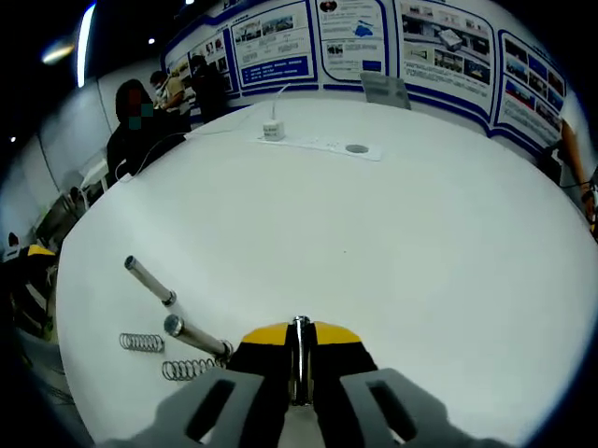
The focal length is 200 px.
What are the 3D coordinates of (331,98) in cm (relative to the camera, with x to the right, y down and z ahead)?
(31.4, -145.2, 178.3)

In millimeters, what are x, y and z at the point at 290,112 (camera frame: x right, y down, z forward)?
(-43, -409, 589)

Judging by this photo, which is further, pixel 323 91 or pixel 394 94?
pixel 323 91

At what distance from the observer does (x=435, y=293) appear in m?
0.12

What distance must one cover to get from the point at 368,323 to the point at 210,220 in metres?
0.20

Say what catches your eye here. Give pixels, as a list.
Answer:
- metal pin [299,369]

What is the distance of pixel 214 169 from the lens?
1.031 ft

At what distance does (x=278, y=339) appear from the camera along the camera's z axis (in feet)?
0.28

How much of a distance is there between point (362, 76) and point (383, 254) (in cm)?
122.3

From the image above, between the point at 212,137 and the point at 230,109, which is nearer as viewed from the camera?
the point at 212,137

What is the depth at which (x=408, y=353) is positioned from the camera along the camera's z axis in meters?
0.10

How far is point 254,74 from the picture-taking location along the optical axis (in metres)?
1.92

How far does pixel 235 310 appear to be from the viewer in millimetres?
135

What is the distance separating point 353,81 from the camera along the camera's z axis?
1.51m

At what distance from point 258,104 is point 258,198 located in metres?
0.90

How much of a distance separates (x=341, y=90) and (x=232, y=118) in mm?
1588

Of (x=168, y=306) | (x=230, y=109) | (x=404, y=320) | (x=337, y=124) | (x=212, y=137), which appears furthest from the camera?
(x=230, y=109)

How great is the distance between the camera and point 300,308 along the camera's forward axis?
0.13 m
